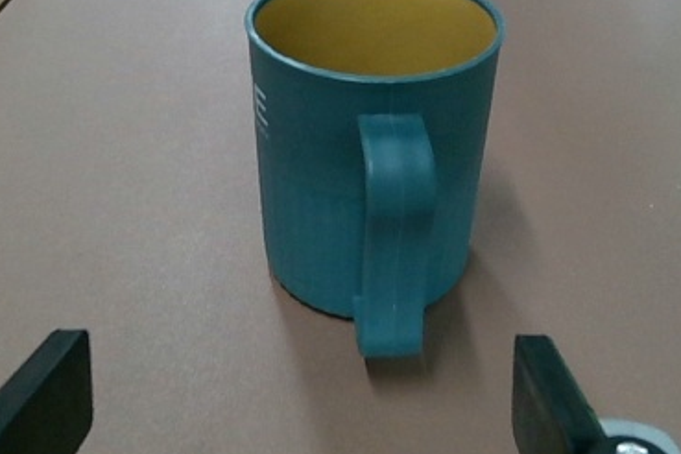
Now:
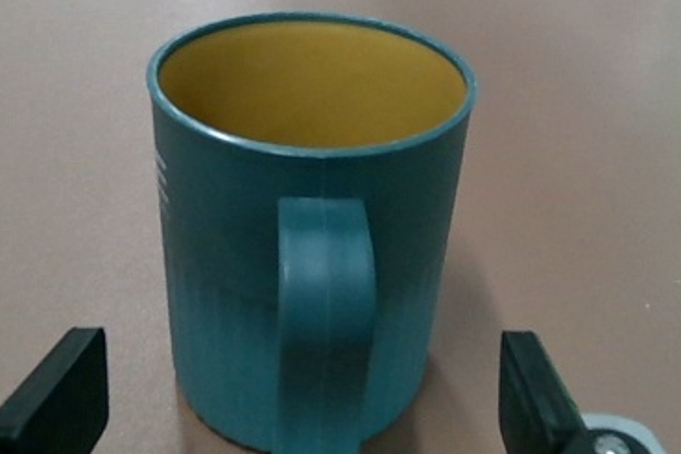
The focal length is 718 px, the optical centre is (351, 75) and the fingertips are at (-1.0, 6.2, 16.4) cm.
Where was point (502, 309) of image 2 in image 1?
[527, 212]
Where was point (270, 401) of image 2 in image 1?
[351, 276]
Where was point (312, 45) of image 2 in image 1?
out of view
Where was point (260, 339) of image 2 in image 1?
[343, 227]
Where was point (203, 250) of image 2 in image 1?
[298, 159]
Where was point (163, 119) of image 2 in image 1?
[262, 58]
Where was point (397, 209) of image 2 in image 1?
[447, 122]
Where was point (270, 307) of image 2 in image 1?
[352, 200]
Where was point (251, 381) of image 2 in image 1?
[336, 261]
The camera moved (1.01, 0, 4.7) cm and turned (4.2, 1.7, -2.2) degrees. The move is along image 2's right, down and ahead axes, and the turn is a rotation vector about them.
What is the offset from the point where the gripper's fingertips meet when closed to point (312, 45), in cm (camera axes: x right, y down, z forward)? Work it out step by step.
Same point in image 1: out of view, so can't triangulate
Estimated depth ≈ 20.9 cm
Right of the camera = (x − centre x) × depth ÷ focal length = (312 − 351) × 20.9 ÷ 718 = -1.1 cm
Down from the camera = (y − centre y) × depth ÷ focal length = (45 − 75) × 20.9 ÷ 718 = -0.9 cm
From the fingertips = (right, down, depth) − fingertips = (-1.1, -0.9, 20.9) − (-1.0, 6.2, 16.4) = (-0.1, -7.1, 4.5) cm
Would closing now pinch that exact spot? no
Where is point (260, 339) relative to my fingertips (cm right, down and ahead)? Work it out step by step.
Same point in image 1: (343, 227)
Lens distortion: small
Without the rotation = (343, 227) rotated by (-4.2, -1.7, 2.2) degrees = (314, 282)
Parallax in y = 282 − 339 = -57 px
Pixels from centre = 282 − 75 = 207 px
Depth = (focal length × move down − pixels from centre × move ahead) ÷ parallax = (718 × 0 − 207 × 4.7) ÷ (-57) = (0 − 972.9) ÷ (-57) = -972.9 ÷ (-57) = 17.1 cm
Right of the camera = (x − centre x) × depth ÷ focal length = (260 − 351) × 17.1 ÷ 718 = -2.2 cm
Down from the camera = (y − centre y) × depth ÷ focal length = (339 − 75) × 17.1 ÷ 718 = 6.3 cm
From the fingertips = (right, down, depth) − fingertips = (-2.2, 6.3, 17.1) − (-1.0, 6.2, 16.4) = (-1.2, 0.1, 0.7) cm
Would closing now pinch that exact spot? maybe
